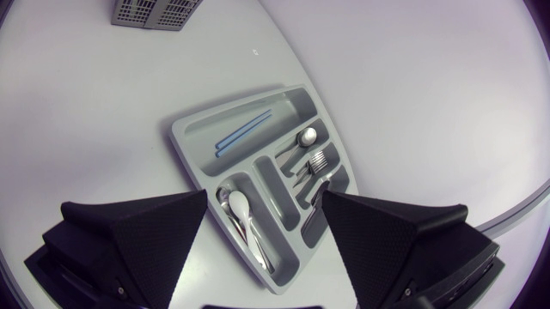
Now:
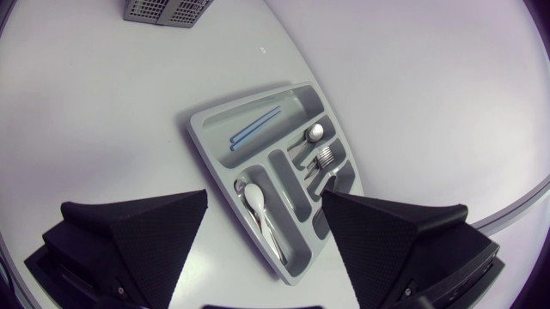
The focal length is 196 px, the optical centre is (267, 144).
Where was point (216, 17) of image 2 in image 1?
[206, 19]
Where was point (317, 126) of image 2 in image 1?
[310, 130]
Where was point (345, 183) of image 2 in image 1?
[339, 188]
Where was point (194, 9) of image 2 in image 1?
[182, 12]
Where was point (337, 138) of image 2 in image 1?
[330, 142]
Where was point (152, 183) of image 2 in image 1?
[134, 190]
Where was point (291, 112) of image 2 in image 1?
[283, 116]
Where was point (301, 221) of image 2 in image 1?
[288, 229]
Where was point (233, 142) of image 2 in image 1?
[218, 149]
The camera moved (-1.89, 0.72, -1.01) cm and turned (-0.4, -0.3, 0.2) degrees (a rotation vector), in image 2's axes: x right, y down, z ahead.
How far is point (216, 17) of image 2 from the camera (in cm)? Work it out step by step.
In image 1: (206, 19)
Lens distortion: too large to triangulate
Estimated depth ~ 38.4 cm
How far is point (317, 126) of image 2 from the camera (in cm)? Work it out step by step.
In image 1: (310, 130)
Lens distortion: small
Corrected for the turn = (310, 130) rotated by (0.4, 0.3, -0.2) degrees = (311, 128)
Shift in x = 311 - 317 = -6 px, too small to triangulate
Estimated depth ~ 47.3 cm
